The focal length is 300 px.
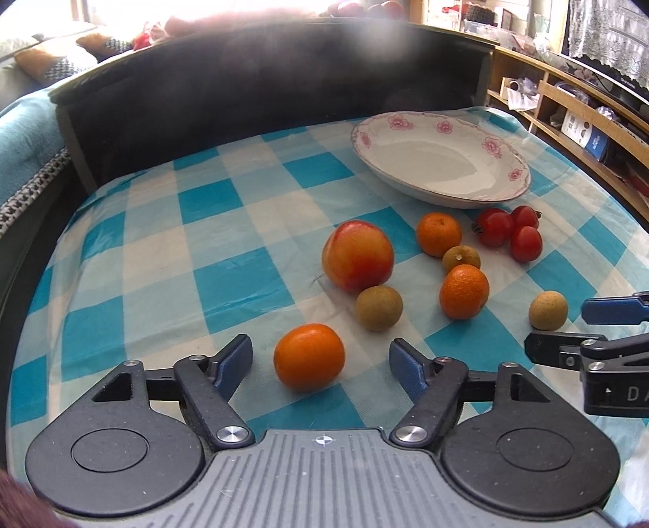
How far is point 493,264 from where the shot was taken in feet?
0.650

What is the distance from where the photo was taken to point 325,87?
315mm

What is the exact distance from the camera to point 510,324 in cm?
16.6

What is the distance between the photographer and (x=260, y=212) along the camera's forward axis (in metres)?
0.233

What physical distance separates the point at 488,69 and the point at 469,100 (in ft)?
0.219

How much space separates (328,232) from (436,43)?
1.061 ft

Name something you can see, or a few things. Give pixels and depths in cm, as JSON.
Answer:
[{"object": "red-and-yellow peach", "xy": [357, 255], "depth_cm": 15.9}]

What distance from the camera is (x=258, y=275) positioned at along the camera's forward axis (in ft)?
0.625

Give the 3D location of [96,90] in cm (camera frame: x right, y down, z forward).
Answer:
(-26.8, -21.9, 22.8)

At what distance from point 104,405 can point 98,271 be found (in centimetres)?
17.5

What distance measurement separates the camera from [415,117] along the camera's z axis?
0.302 meters

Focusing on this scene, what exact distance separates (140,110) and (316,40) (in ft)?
0.717

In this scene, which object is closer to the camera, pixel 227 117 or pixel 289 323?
pixel 289 323

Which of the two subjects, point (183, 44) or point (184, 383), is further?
point (183, 44)

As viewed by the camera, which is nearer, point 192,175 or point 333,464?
point 333,464

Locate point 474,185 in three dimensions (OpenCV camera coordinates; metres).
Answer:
(0.140, -0.086, 0.252)

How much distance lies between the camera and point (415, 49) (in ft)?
0.985

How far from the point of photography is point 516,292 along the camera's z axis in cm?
18.2
